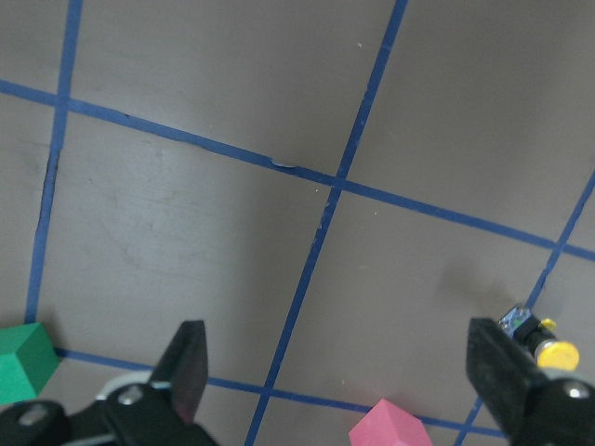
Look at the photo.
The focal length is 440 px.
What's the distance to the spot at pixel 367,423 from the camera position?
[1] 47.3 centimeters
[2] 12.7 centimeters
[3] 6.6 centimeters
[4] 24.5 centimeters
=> 1
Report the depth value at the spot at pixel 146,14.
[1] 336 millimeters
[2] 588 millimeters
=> 1
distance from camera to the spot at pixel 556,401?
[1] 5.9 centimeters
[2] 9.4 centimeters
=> 2
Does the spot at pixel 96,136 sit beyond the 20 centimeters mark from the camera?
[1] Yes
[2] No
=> 1
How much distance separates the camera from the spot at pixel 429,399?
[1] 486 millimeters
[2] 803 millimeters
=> 1
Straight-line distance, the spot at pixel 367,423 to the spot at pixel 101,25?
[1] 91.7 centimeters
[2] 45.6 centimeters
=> 2
